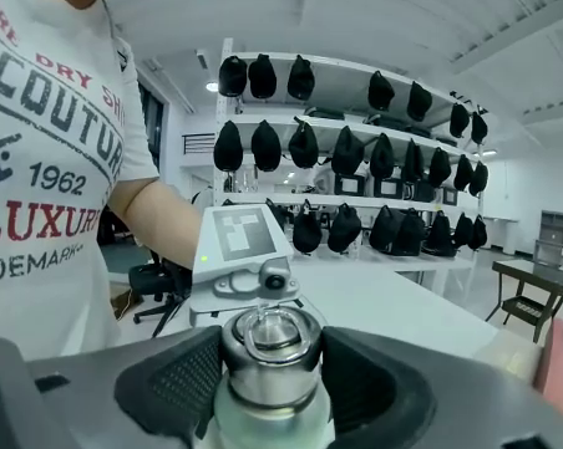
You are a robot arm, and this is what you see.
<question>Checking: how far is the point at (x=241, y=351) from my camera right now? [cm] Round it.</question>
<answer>It's roughly 8 cm from the lens.</answer>
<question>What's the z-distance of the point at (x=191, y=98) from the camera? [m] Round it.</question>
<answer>Close to 5.69 m.</answer>
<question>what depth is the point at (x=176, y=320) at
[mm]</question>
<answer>About 280 mm.</answer>
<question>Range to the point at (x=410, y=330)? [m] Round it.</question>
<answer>It's roughly 0.27 m from the lens.</answer>
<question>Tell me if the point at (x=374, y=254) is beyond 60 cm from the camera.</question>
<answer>Yes</answer>
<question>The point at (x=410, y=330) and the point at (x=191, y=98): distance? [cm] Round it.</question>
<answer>It comes to 797 cm.</answer>
